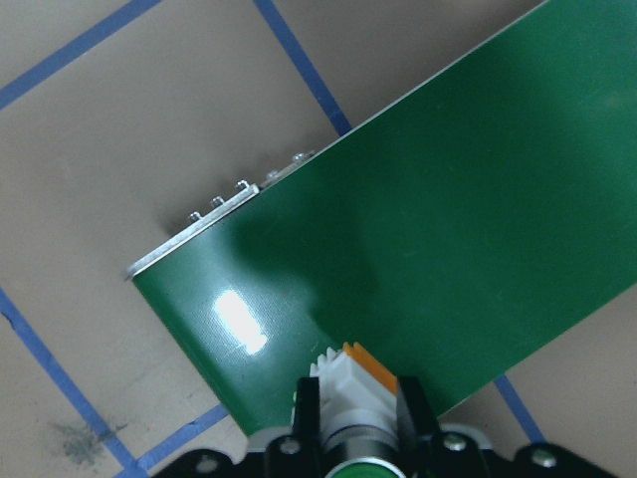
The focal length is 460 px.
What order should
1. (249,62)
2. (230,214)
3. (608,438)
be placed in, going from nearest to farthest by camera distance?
1. (230,214)
2. (249,62)
3. (608,438)

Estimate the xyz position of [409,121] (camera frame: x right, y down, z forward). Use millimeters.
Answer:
(42, -57, 228)

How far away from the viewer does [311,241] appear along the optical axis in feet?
0.76

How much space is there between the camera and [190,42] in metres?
0.28

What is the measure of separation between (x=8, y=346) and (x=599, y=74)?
381 millimetres

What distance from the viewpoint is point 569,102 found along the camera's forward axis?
0.761 ft

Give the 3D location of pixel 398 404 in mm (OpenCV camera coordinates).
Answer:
(24, 55, 150)

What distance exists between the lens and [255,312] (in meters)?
0.23

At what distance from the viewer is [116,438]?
0.31 metres

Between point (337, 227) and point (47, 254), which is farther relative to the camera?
point (47, 254)

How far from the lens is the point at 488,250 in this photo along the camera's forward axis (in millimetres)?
236

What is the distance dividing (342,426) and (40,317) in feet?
0.80

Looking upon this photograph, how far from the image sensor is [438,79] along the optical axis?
0.745ft

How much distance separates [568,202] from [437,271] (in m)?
0.08

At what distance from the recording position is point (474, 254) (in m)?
0.24

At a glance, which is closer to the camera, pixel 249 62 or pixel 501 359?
pixel 501 359

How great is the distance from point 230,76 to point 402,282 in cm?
16.6

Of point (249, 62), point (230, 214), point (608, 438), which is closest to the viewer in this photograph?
point (230, 214)

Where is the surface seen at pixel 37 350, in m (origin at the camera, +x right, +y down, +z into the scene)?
(-0.186, 0.074, 0.297)

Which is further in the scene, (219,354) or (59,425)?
(59,425)

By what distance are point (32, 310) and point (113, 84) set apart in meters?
0.15

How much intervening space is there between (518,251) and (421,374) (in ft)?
0.27

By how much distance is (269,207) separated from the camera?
0.746 ft
